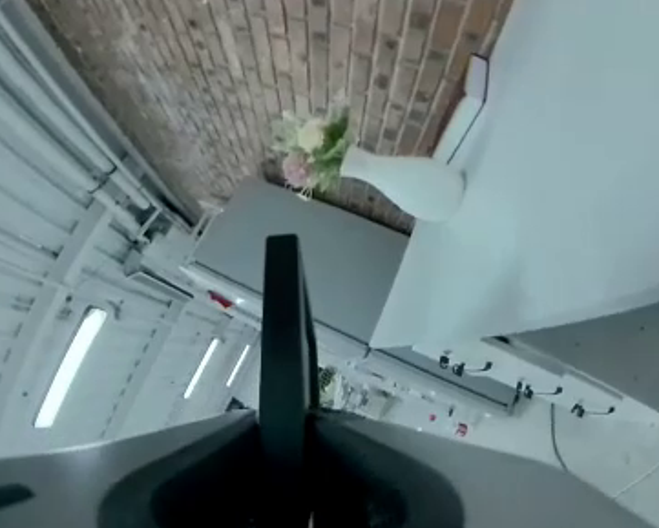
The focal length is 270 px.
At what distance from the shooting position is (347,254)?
1.136 m

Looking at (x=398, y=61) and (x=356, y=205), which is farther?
(x=356, y=205)

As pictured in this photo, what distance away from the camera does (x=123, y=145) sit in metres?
1.563

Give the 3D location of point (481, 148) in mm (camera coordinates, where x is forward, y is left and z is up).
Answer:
(418, -253, 186)

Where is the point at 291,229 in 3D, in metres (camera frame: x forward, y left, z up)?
(1.164, 0.163, 0.151)

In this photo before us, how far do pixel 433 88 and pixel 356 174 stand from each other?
15.76 inches

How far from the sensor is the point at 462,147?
0.548 metres

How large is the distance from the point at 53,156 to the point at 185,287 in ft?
7.380

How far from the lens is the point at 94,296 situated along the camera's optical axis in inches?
76.54

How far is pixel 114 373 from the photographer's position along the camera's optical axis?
266.1cm

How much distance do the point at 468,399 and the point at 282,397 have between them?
1.134 meters

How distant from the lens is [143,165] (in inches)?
70.91

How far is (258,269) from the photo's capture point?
109.1 centimetres

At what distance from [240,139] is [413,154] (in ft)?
2.471

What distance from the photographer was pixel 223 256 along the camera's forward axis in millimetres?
1100

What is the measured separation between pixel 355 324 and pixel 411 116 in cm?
73.1

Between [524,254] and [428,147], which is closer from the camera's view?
[524,254]

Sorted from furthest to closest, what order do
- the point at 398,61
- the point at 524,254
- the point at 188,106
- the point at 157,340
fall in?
the point at 157,340
the point at 188,106
the point at 398,61
the point at 524,254

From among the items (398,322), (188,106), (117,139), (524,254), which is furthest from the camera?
(117,139)

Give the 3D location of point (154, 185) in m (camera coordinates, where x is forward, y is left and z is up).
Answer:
(2.106, 1.556, 0.727)

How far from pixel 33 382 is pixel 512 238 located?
10.788 ft

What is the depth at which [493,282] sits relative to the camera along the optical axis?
0.246 m

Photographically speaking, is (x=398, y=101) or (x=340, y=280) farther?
(x=340, y=280)
